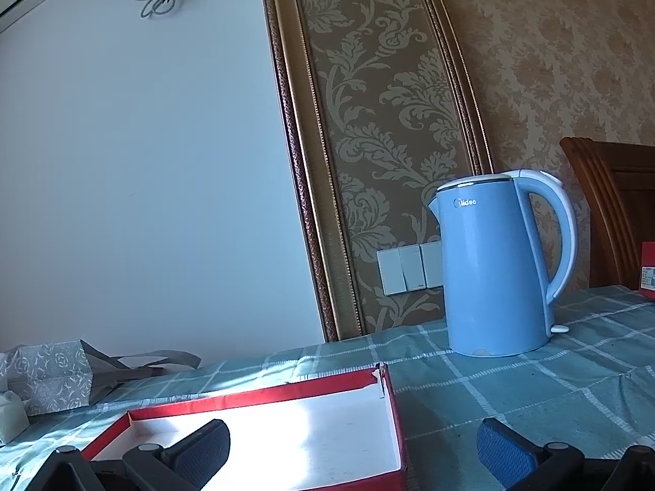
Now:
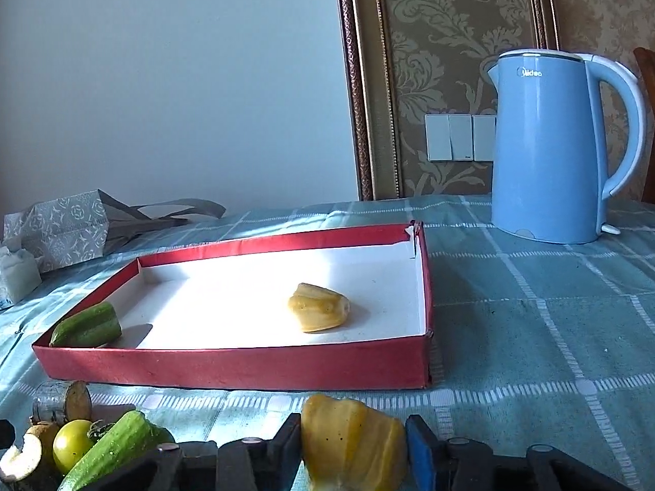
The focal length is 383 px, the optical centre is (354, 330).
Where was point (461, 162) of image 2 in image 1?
[415, 292]
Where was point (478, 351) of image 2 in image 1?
[450, 473]
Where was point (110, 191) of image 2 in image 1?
[92, 342]
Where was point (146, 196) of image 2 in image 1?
[124, 346]
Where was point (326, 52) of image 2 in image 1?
[281, 199]
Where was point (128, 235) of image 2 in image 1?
[111, 384]
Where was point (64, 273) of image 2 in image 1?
[52, 418]
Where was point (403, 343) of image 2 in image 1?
[384, 478]
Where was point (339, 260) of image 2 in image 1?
[317, 407]
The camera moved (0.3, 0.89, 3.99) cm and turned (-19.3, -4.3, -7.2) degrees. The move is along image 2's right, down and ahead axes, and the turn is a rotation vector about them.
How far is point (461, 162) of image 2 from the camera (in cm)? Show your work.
Match in image 1: (415, 292)
Lens distortion: too large to triangulate
Depth by eye ≈ 64.5 cm
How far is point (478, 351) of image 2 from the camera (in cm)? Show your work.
Match in image 1: (450, 473)
Lens distortion: too large to triangulate
Depth by eye ≈ 23.2 cm
